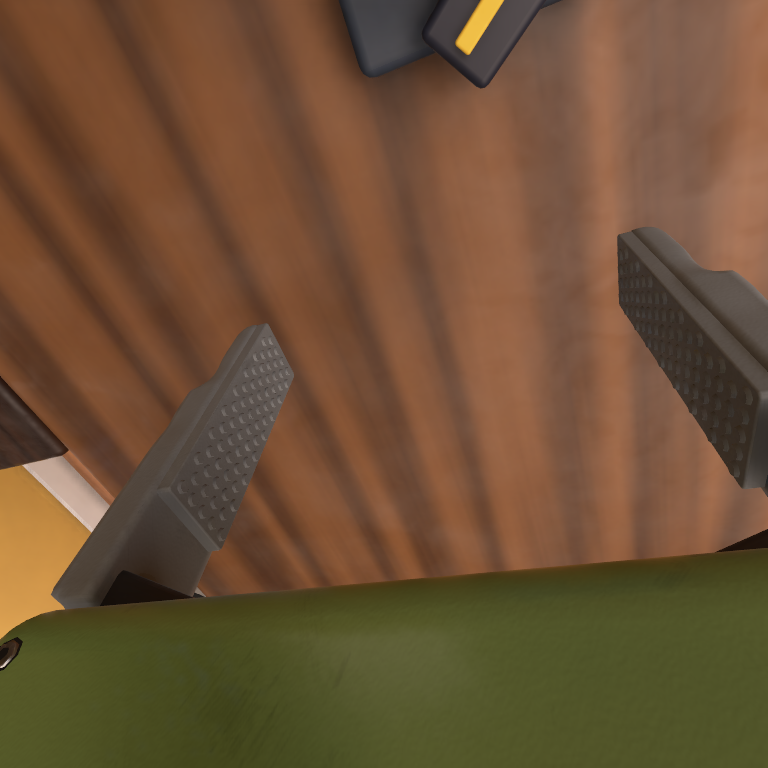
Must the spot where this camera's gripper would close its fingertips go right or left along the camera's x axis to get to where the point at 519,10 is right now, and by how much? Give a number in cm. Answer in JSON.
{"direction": "right", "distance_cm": 2.7}

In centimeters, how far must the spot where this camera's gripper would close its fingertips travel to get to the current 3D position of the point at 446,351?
11.1

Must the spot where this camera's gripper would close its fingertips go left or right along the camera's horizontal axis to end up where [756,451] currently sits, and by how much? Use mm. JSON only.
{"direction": "right", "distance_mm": 45}

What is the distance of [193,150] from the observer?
0.208 m

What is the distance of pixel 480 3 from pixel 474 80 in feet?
0.067

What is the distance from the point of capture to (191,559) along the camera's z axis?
0.337 ft

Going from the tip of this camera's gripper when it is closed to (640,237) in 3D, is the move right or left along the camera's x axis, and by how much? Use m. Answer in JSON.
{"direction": "right", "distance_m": 0.049}

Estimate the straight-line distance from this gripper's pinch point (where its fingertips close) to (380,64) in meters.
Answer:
0.098

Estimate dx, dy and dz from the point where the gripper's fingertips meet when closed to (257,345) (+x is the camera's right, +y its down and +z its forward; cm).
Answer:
(-5.4, 1.0, -0.2)

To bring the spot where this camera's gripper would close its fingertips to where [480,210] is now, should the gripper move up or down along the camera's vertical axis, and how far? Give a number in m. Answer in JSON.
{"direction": "up", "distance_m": 0.056}

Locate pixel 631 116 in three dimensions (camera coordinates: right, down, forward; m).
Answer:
(0.097, -0.105, 0.184)

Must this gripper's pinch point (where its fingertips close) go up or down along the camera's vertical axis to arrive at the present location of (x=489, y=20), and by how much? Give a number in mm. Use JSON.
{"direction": "up", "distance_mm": 92}

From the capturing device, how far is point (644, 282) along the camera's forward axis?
10.9 cm

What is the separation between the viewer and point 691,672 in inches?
1.38

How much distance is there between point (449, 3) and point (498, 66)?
2.4 cm

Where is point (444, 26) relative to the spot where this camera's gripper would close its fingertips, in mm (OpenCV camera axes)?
(4, -93, 6)

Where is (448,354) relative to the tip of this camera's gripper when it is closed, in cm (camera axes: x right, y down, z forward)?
(2.0, 0.5, 11.0)

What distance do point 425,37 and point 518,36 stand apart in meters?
0.030

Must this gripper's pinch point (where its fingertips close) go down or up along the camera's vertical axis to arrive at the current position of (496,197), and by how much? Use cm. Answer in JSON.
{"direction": "up", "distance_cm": 6.1}

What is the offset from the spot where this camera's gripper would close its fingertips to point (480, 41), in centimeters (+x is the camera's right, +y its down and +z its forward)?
(1.6, -9.0, 0.8)
